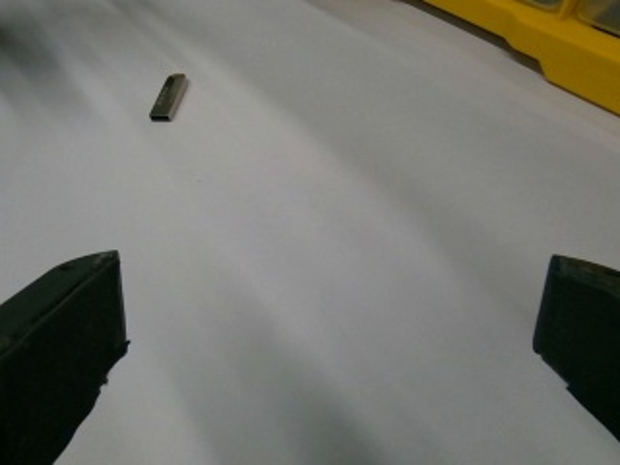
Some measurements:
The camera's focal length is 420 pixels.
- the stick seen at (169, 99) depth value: 24 centimetres
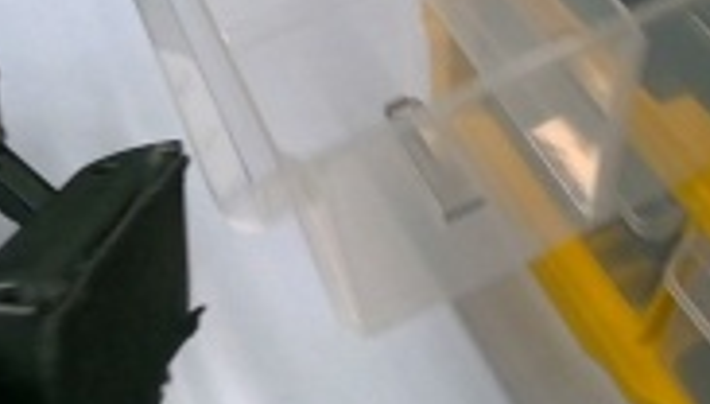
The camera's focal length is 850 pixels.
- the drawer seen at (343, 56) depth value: 41 centimetres
